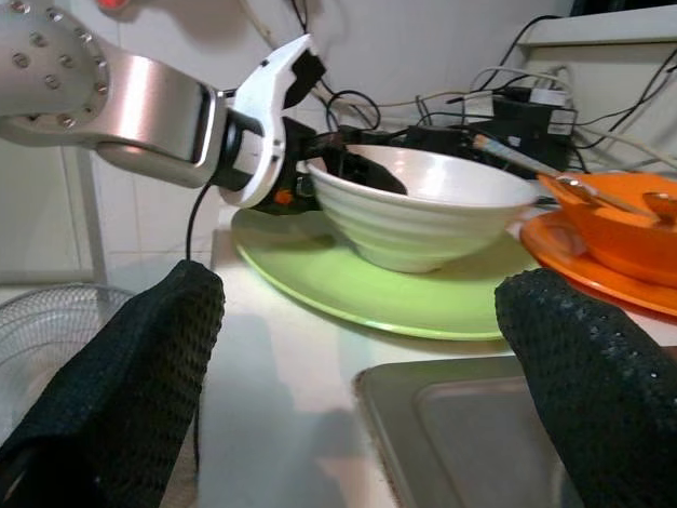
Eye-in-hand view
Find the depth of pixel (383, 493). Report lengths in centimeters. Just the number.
15.2

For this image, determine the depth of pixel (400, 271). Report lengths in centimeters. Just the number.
29.7

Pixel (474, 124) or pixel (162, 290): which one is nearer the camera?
pixel (162, 290)

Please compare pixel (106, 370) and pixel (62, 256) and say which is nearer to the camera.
pixel (106, 370)

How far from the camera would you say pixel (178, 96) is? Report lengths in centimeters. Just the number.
22.2

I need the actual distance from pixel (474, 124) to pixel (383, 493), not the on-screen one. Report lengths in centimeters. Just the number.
64.7

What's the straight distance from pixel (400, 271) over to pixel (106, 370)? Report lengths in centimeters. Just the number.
24.7

